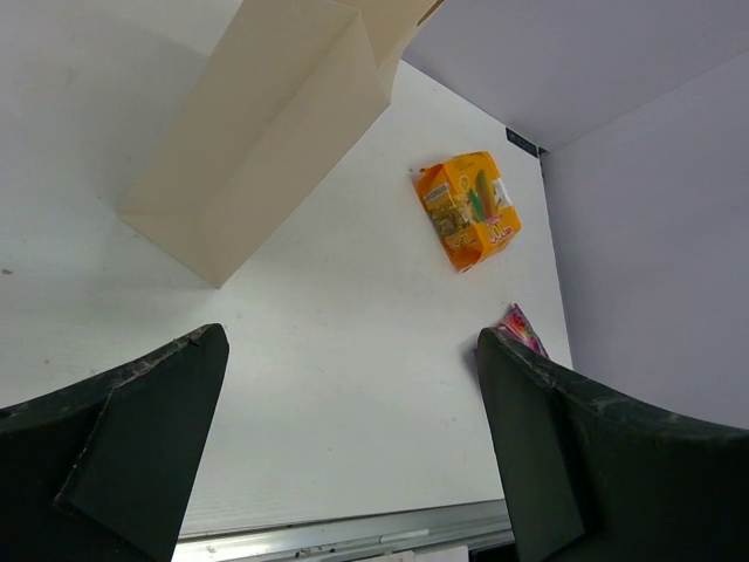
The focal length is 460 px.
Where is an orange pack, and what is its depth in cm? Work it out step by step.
Pixel: (461, 192)
Edge pixels: (448, 162), (493, 252)
Size in pixels = sqrt((493 - 448)^2 + (252 - 162)^2) = 101 px
Actual size ≈ 15.0 cm
Depth = focal length * actual size / size in pixels = 460 * 15.0 / 101 = 68.3 cm
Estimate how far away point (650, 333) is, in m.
0.806
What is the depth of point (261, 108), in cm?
28.4
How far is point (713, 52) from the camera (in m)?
0.773
